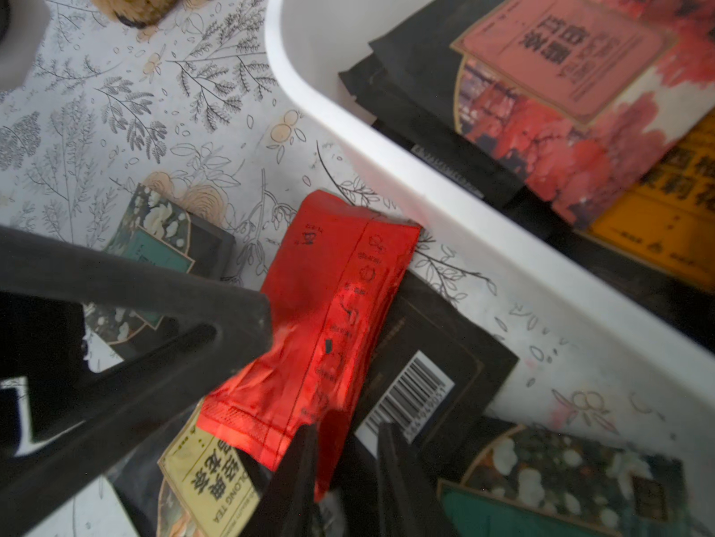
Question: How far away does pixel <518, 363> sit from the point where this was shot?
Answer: Estimated at 4.3 in.

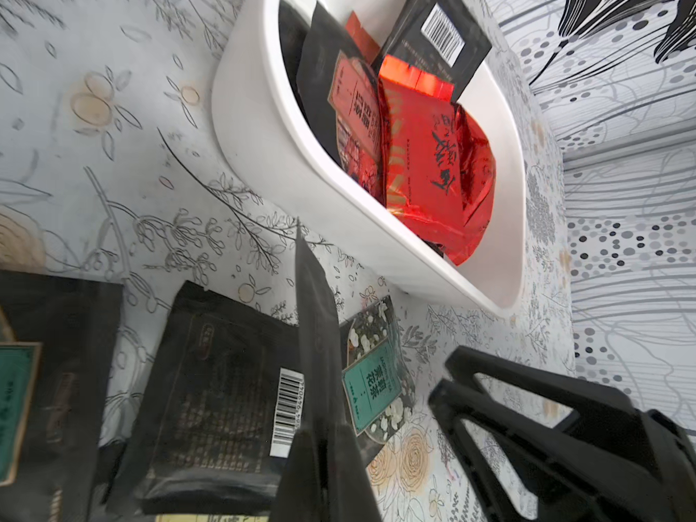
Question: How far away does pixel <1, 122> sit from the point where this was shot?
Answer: Estimated at 4.0 in.

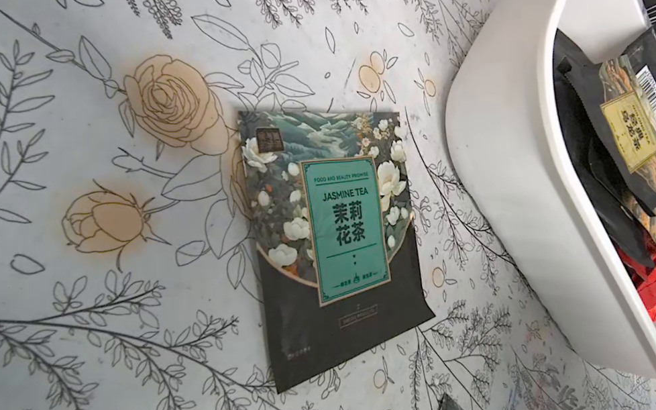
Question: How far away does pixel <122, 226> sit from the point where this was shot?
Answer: Estimated at 5.3 in.

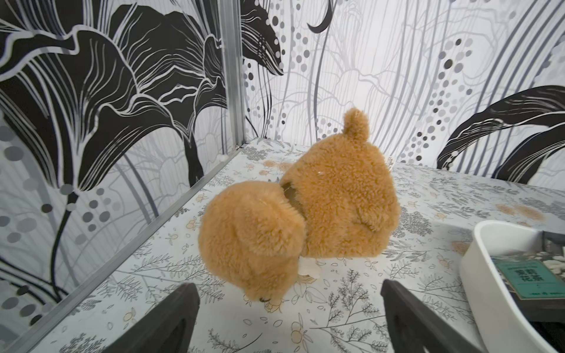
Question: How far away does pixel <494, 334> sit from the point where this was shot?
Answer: Estimated at 7.1 in.

